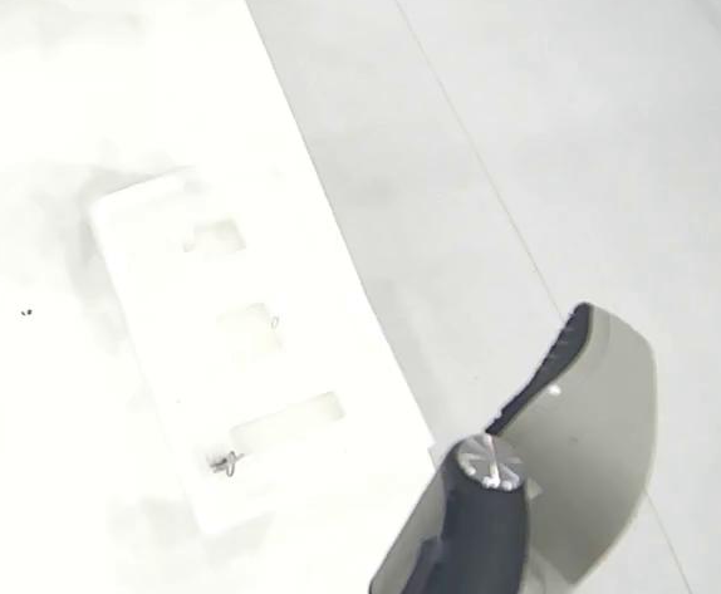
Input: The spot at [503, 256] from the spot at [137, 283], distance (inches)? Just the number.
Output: 42.1
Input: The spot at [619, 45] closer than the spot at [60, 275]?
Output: Nope.
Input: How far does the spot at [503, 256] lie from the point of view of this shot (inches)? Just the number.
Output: 56.5
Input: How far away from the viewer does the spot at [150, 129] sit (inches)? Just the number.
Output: 22.5
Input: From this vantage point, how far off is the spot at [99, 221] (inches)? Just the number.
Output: 19.3
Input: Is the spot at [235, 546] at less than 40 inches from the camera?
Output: Yep.
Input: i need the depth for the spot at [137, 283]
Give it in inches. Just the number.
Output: 19.1
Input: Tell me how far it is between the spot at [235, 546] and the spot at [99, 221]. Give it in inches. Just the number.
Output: 11.7
